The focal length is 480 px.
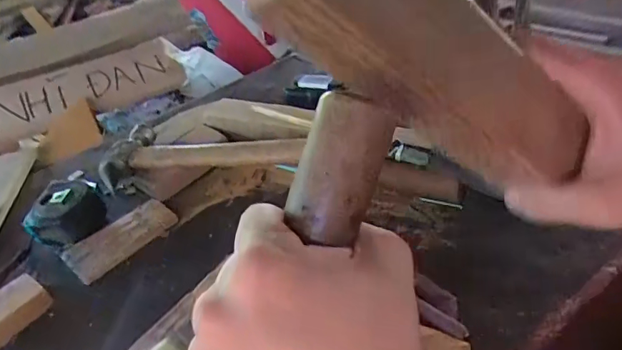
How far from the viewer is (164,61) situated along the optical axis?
0.820 meters

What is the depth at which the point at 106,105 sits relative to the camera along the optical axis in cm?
81.5

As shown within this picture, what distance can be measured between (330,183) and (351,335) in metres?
0.055

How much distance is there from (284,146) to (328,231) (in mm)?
336

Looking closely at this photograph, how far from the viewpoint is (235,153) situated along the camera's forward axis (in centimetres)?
50.7

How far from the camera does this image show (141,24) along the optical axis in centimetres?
82.7

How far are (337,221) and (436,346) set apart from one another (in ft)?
0.613

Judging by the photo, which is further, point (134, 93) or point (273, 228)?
point (134, 93)

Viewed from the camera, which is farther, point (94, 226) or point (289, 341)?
point (94, 226)

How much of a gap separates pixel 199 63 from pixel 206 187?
1.087ft

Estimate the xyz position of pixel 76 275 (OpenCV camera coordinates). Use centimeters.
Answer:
(-22.7, 9.7, 46.6)

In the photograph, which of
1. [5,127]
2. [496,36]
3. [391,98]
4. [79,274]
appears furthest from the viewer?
[5,127]

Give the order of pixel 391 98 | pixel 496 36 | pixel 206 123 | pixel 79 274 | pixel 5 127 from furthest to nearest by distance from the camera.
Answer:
pixel 5 127, pixel 206 123, pixel 79 274, pixel 391 98, pixel 496 36

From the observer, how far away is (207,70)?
814 mm

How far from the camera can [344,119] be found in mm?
179

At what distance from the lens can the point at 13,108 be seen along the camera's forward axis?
0.760 m

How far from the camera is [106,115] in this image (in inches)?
31.15

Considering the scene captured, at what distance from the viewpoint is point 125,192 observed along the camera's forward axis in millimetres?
573

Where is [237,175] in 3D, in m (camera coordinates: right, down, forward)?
(-0.083, 0.000, 0.548)

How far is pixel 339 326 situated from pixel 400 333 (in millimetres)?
24

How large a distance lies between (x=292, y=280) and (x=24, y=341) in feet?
1.232

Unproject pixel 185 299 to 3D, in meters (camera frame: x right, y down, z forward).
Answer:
(-0.103, 0.102, 0.394)

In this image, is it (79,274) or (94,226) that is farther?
(94,226)
